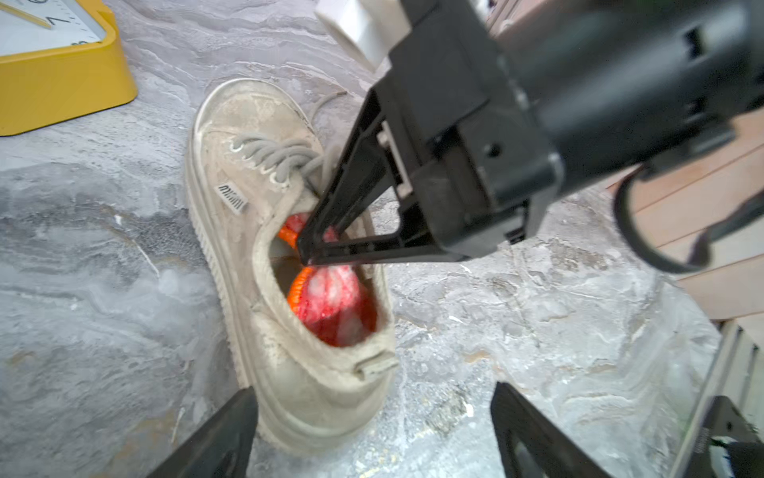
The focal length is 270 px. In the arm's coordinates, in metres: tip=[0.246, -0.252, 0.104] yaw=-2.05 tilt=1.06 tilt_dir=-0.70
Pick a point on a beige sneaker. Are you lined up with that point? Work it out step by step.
Beige sneaker: at (248, 173)
Going straight down, the gripper lands at: (322, 407)
Gap right in the picture ≈ -0.066 m
Gap up in the picture ≈ 0.100 m
Picture right, in the arm's axes = (cos(yaw), sin(yaw)) = (cos(-2.05), sin(-2.05)) = (-0.461, -0.887)
Picture up, in the arm's axes = (-sin(yaw), cos(yaw)) = (0.887, -0.461)
Move = gap right * picture right + gap up * picture up = -0.066 * (-0.461, -0.887) + 0.100 * (0.887, -0.461) = (0.119, 0.012) m
New position = tip + move = (0.246, -0.252) + (0.119, 0.012) = (0.365, -0.240) m
Length of the move = sqrt(0.119^2 + 0.012^2) = 0.120 m
Lined up (within 0.02 m)? 0.120 >= 0.02, so no
